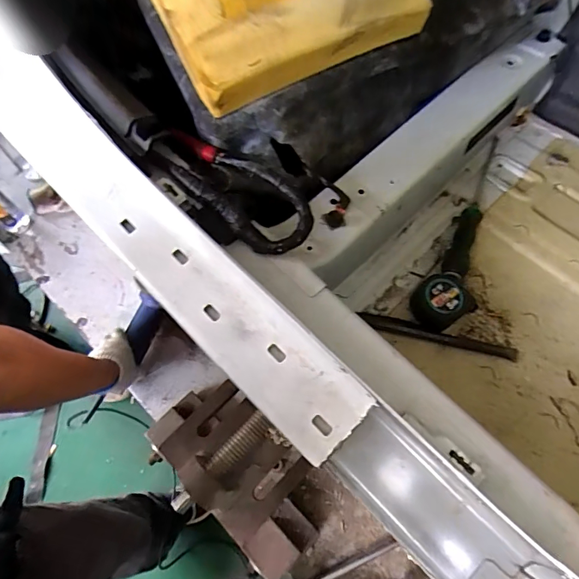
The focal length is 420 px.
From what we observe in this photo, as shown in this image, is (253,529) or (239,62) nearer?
(239,62)

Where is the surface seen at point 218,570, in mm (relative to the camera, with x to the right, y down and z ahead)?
(-190, 754, 1139)

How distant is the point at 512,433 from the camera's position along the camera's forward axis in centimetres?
48.7

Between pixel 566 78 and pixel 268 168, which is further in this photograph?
pixel 566 78

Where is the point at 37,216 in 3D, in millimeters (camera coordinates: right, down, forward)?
(-608, -176, 1022)

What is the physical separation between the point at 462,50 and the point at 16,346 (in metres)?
0.679

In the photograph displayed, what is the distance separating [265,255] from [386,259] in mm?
204

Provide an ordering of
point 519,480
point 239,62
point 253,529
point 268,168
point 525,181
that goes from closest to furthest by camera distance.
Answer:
1. point 519,480
2. point 239,62
3. point 268,168
4. point 253,529
5. point 525,181

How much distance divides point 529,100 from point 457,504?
0.624 m

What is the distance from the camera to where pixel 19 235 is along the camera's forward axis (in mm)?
1010

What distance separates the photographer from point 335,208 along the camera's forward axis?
0.515 meters

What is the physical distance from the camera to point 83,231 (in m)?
1.001

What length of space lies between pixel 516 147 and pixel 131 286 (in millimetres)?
801

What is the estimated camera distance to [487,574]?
0.348 m

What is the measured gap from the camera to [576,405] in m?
0.496

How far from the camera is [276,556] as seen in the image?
2.249 feet

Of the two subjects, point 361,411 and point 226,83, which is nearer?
point 361,411

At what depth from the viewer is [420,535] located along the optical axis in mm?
360

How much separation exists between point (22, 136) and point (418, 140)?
1.650 feet

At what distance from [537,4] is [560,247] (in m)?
0.320

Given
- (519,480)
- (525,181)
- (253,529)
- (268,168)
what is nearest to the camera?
(519,480)

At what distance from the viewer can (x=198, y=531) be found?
3.853 feet

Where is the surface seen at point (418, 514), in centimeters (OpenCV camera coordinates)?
(11.1, 19.4, 36.5)
